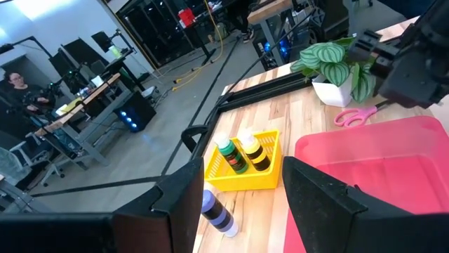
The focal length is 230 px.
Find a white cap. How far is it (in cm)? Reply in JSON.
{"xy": [245, 136], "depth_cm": 42.0}
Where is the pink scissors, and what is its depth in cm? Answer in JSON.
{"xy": [353, 115], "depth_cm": 45.0}
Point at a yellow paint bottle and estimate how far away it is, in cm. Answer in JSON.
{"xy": [253, 148], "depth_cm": 42.3}
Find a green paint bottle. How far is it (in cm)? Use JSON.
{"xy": [229, 152], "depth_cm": 46.1}
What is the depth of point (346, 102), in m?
0.488
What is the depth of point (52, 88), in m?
3.429
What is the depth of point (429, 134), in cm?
30.3
